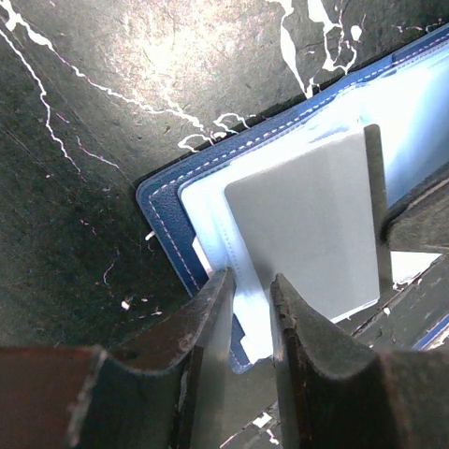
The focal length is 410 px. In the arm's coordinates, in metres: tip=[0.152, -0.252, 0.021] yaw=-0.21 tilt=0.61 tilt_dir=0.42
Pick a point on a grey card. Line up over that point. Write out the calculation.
Grey card: pixel (301, 203)
Where the gripper would land: (245, 273)
Error right in the image ~ 0.022 m
Error up in the image ~ 0.024 m
Image right, in the arm's axes = (cos(yaw), sin(yaw)) = (cos(-0.21), sin(-0.21)) = (0.978, -0.208)
Image up, in the arm's axes = (-sin(yaw), cos(yaw)) = (0.208, 0.978)
Move = error right * image right + error up * image up = 0.022 * (0.978, -0.208) + 0.024 * (0.208, 0.978) = (0.027, 0.019) m
New position = tip + move = (0.152, -0.252) + (0.027, 0.019) = (0.179, -0.233) m
Length of the move = sqrt(0.027**2 + 0.019**2) = 0.033 m
Lined up to begin with (within 0.02 m)? 0.033 >= 0.02, so no
